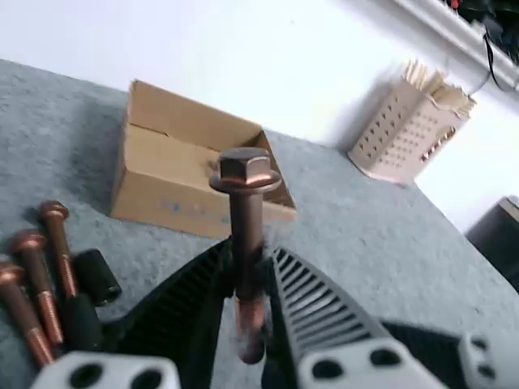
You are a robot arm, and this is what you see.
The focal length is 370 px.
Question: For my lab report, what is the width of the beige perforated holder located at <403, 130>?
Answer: 11.5 centimeters.

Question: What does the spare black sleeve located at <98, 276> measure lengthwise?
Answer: 3.6 centimeters.

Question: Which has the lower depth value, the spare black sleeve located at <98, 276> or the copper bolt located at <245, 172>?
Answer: The copper bolt.

